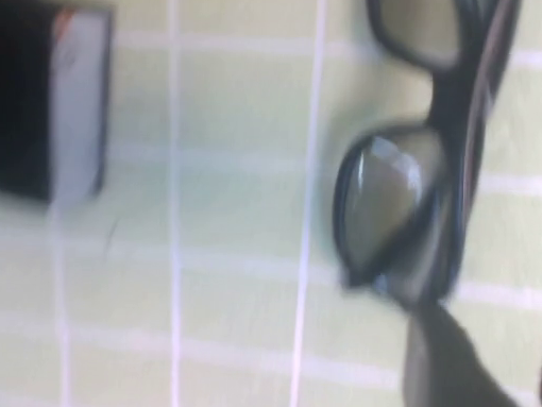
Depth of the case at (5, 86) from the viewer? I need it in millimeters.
195 mm
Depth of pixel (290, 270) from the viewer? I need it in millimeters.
231 mm
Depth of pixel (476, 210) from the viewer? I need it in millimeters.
211 mm
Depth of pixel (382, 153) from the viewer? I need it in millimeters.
212 mm
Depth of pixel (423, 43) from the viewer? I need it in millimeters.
198 mm
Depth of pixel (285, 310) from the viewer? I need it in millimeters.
236 mm
